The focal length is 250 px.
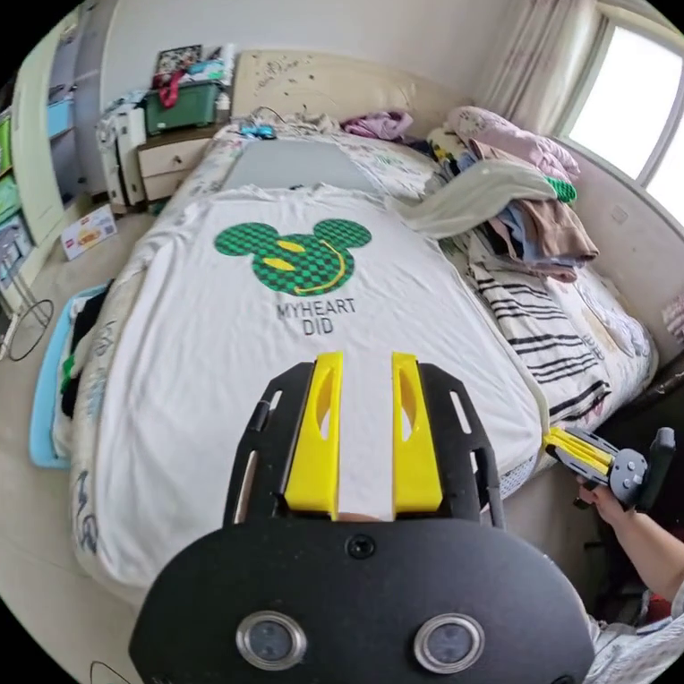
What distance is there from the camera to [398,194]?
2.466 ft

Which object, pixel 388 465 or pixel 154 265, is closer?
pixel 388 465

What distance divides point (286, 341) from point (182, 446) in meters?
0.176

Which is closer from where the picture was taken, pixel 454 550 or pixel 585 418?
pixel 454 550

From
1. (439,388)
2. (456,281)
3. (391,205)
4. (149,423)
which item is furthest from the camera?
(391,205)

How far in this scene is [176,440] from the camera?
22.2cm

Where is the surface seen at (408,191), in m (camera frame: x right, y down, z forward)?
(0.231, -0.553, 0.803)

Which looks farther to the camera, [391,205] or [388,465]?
[391,205]

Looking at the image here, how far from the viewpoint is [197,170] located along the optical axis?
78.0 centimetres

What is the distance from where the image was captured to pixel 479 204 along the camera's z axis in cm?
52.9

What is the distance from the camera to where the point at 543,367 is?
1.278ft

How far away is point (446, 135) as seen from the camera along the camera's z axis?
130.1cm

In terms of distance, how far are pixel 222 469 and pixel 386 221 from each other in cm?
59.8

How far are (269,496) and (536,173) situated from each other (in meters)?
0.839

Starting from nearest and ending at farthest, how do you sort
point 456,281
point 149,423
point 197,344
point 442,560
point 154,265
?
point 442,560 → point 149,423 → point 197,344 → point 154,265 → point 456,281

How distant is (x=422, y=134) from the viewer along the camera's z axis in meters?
1.573

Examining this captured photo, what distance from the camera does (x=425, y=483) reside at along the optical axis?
0.061 meters

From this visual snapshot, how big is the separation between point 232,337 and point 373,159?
3.996 ft

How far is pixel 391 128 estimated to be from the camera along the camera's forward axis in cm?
148.1

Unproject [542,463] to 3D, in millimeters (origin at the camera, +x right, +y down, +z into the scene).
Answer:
(327, 201, 301)

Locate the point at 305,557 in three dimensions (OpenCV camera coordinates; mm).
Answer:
(-9, 46, 42)

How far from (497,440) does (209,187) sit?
969 millimetres

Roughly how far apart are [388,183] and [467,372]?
801mm
